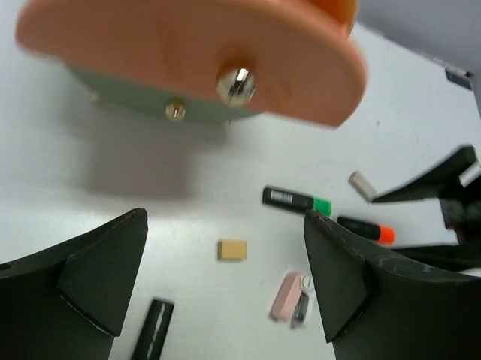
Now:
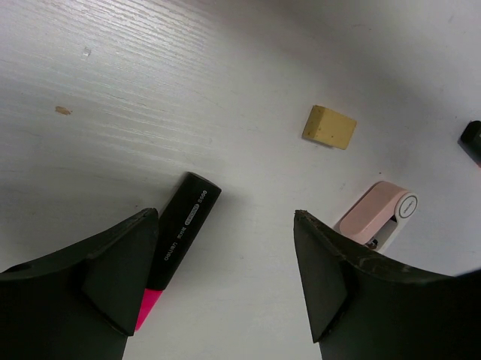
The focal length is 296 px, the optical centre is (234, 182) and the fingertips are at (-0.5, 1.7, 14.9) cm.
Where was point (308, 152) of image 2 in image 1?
[226, 267]
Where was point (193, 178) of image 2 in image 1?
[155, 301]
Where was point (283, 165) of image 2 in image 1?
[212, 279]
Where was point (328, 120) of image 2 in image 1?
[226, 245]
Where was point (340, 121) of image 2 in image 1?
[235, 243]
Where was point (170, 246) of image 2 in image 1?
[150, 346]
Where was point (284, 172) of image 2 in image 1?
[214, 283]
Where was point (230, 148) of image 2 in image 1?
[174, 278]
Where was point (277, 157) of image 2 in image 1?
[206, 276]
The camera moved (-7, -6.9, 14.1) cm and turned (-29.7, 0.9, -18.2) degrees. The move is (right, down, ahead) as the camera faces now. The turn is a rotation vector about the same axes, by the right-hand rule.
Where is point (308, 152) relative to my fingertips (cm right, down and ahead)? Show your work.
In image 1: (226, 267)
Lens distortion: small
With the camera's turn undone = (226, 267) rotated by (29.7, -0.9, 18.2) degrees = (220, 105)
Parallax in x = 220 - 308 = -88 px
Pixels from centre = 220 - 234 = -14 px
Depth = (focal length * move right - pixels from centre * move ahead) / parallax = (296 * (-7) - (-14) * 14.1) / (-88) = (-2072 - (-197.4)) / (-88) = -1874.6 / (-88) = 21.3 cm
Right of the camera = (x - centre x) * depth / focal length = (308 - 234) * 21.3 / 296 = 5.3 cm
Down from the camera = (y - centre y) * depth / focal length = (152 - 182) * 21.3 / 296 = -2.2 cm
Offset = (right, down, depth) - fingertips = (5.3, -2.2, 21.3) - (-0.5, 1.7, 14.9) = (5.8, -3.9, 6.4) cm
Would closing now pinch that exact spot? no
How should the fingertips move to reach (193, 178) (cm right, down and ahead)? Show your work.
In image 1: (155, 301)
Lens distortion: small
With the camera's turn undone = (155, 301) rotated by (29.7, -0.9, 18.2) degrees = (146, 114)
Parallax in y = 114 - 178 = -64 px
Pixels from centre = 114 - 182 = -68 px
Depth = (focal length * move down - pixels from centre * move ahead) / parallax = (296 * (-6.9) - (-68) * 14.1) / (-64) = (-2042.4 - (-958.8)) / (-64) = -1083.6 / (-64) = 16.9 cm
Right of the camera = (x - centre x) * depth / focal length = (193 - 234) * 16.9 / 296 = -2.3 cm
Down from the camera = (y - centre y) * depth / focal length = (178 - 182) * 16.9 / 296 = -0.2 cm
Offset = (right, down, depth) - fingertips = (-2.3, -0.2, 16.9) - (-0.5, 1.7, 14.9) = (-1.8, -1.9, 2.0) cm
Would closing now pinch that exact spot? no
